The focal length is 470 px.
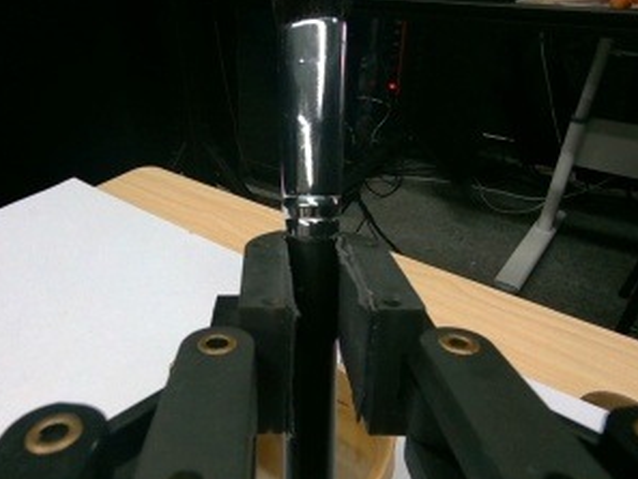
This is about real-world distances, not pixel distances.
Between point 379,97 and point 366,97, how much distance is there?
51 millimetres

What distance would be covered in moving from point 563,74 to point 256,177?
44.39 inches

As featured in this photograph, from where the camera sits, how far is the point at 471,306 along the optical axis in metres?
0.377

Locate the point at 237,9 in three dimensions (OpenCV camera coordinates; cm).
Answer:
(-24.6, -69.1, 138.7)

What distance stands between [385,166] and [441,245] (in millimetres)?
564

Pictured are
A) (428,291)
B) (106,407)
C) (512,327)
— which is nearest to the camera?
(106,407)

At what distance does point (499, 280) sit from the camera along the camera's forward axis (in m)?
1.381

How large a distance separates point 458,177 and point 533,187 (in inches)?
11.09

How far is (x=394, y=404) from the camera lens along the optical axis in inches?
2.93

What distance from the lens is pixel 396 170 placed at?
2.049 m

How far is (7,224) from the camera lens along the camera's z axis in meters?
0.433

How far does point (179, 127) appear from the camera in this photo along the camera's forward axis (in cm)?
140.2

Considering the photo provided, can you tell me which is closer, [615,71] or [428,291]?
[428,291]

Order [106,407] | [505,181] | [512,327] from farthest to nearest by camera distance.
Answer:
[505,181] > [512,327] > [106,407]

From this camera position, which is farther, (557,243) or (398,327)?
(557,243)

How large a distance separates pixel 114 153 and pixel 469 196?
51.40 inches

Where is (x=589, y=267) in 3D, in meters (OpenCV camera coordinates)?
(0.804, 0.084, 1.476)

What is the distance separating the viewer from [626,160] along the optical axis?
4.669 ft

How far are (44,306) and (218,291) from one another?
0.135m

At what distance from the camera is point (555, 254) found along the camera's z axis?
5.015 feet

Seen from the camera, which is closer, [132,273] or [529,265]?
[132,273]

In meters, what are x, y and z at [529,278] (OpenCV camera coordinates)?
(0.610, 0.113, 1.427)

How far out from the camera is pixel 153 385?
0.282m
